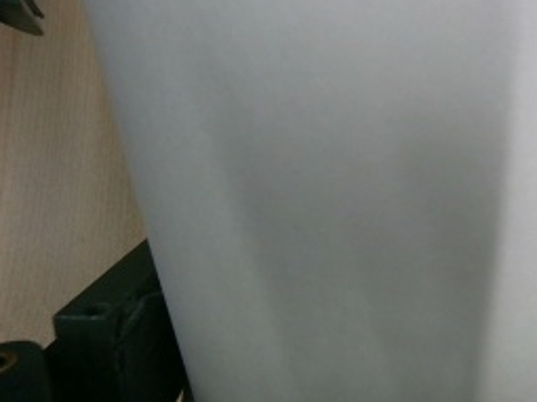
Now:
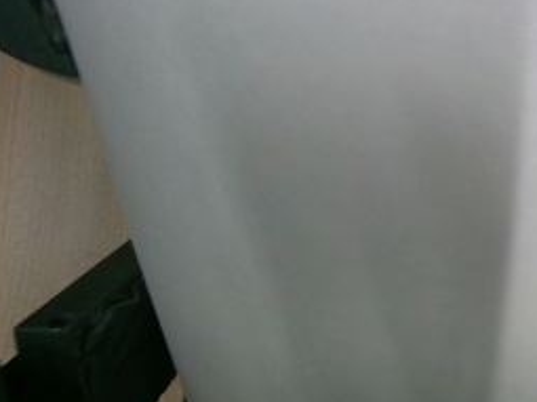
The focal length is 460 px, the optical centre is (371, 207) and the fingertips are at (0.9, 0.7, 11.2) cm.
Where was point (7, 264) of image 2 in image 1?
[2, 248]
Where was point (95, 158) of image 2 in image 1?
[88, 150]
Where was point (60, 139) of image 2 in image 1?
[53, 131]
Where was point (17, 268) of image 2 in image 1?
[12, 252]
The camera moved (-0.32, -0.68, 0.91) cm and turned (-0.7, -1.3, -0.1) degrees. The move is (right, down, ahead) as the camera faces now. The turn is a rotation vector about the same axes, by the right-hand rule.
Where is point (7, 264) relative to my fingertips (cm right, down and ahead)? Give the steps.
Same point in image 1: (2, 248)
Lens distortion: small
Corrected for the turn = (2, 248) rotated by (0.7, 1.3, 0.1) degrees = (19, 241)
Shift in y = 241 − 264 = -23 px
Pixels from centre = 241 − 207 = 34 px
Depth = (focal length × move down − pixels from centre × move ahead) / shift = (460 × (-0.68) − 34 × 0.91) / (-23) = (-312.8 − 30.94) / (-23) = -343.74 / (-23) = 14.9 cm
Right of the camera = (x − centre x) × depth / focal length = (7 − 371) × 14.9 / 460 = -11.8 cm
Down from the camera = (y − centre y) × depth / focal length = (264 − 207) × 14.9 / 460 = 1.8 cm
From the fingertips = (right, down, depth) − fingertips = (-11.8, 1.8, 14.9) − (0.9, 0.7, 11.2) = (-12.7, 1.1, 3.7) cm
If I closed now, would that point be between the fingertips? no
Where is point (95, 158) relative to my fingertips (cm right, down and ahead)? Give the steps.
Same point in image 1: (88, 150)
Lens distortion: small, but the shift is too small to rely on once the turn is undone
Depth ≈ 16.4 cm
Right of the camera = (x − centre x) × depth / focal length = (95 − 371) × 16.4 / 460 = -9.8 cm
Down from the camera = (y − centre y) × depth / focal length = (158 − 207) × 16.4 / 460 = -1.7 cm
From the fingertips = (right, down, depth) − fingertips = (-9.8, -1.7, 16.4) − (0.9, 0.7, 11.2) = (-10.7, -2.4, 5.2) cm
If I closed now, would that point be between the fingertips? no
